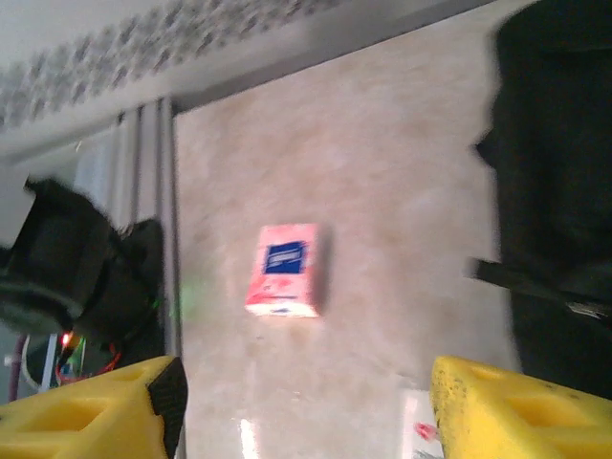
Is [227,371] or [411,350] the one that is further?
[227,371]

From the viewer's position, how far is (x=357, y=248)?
32.1 centimetres

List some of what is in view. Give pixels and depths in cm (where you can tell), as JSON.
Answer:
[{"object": "pink tissue pack", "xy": [284, 269], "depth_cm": 29.4}, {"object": "bag", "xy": [559, 191]}]

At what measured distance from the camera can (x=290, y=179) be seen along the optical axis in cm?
38.2

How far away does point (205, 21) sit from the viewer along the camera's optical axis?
1.486ft

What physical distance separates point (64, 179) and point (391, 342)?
0.45m

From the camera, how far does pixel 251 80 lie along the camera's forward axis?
526mm

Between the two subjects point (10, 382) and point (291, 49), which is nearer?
point (10, 382)

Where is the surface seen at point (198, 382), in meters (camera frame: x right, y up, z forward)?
(-0.084, -0.117, 0.293)

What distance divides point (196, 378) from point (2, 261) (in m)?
0.16

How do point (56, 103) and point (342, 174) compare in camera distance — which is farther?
point (56, 103)

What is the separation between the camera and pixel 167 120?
48.7 cm

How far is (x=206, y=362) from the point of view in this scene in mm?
300

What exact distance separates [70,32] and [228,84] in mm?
190

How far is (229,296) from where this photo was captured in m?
0.33

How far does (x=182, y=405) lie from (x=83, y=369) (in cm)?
28.6

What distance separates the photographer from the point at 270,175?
39.1 cm

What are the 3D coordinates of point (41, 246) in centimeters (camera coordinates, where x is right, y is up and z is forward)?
(-15.4, -0.7, 21.7)
